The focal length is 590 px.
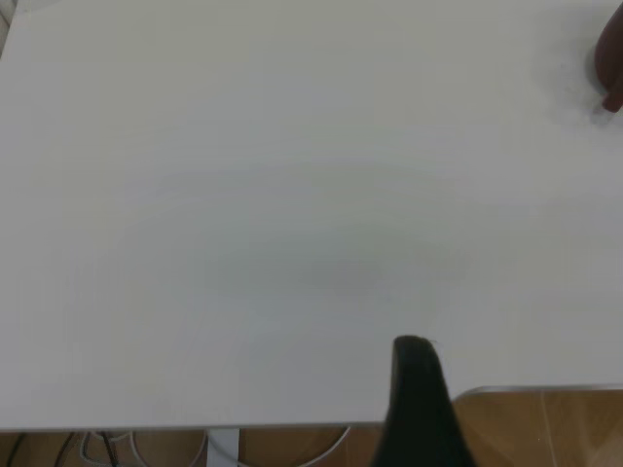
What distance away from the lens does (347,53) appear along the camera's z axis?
595 mm

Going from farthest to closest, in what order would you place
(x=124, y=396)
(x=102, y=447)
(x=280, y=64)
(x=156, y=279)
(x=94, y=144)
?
(x=102, y=447), (x=280, y=64), (x=94, y=144), (x=156, y=279), (x=124, y=396)

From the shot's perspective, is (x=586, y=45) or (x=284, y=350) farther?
(x=586, y=45)

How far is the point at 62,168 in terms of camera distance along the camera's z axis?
0.542 meters

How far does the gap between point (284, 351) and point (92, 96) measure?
0.313 metres

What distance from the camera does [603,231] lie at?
0.510 metres

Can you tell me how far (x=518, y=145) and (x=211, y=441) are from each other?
0.894m

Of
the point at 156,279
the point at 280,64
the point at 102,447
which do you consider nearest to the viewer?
the point at 156,279

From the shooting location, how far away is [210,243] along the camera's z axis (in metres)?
0.510

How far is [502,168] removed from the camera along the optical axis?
1.761ft

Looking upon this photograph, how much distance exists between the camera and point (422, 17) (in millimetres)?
613

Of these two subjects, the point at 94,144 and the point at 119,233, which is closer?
the point at 119,233

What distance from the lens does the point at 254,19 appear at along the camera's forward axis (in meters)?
0.614

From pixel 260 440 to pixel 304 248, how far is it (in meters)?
0.788

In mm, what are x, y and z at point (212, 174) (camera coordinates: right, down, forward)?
(-95, -60, 538)

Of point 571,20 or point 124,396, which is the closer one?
point 124,396

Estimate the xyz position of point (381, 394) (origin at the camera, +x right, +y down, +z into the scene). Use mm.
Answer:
(11, 26, 101)

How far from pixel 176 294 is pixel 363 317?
154 mm

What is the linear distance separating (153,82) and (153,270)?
0.653 feet

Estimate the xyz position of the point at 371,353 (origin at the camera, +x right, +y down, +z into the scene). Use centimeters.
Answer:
(1.0, 2.2, 11.5)

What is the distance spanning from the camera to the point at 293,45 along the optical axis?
0.600 metres

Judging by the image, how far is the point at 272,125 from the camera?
1.836 feet

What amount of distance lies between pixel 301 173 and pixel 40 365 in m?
0.264
